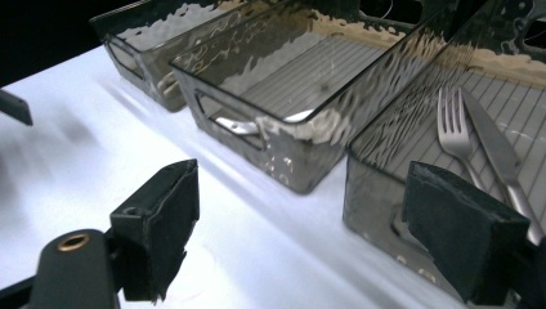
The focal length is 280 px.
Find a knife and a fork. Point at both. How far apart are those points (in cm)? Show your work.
Knife: pixel (502, 159), depth ≈ 21.8 cm
Fork: pixel (453, 138), depth ≈ 23.7 cm
Difference across the image ≈ 3.2 cm
Depth difference = 23.7 - 21.8 = 1.9 cm
Distance = √(difference across the image² + depth difference²) = √(3.2² + 1.9²) = 3.7 cm
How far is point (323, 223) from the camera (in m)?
0.20
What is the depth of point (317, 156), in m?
0.20
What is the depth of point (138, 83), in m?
0.35
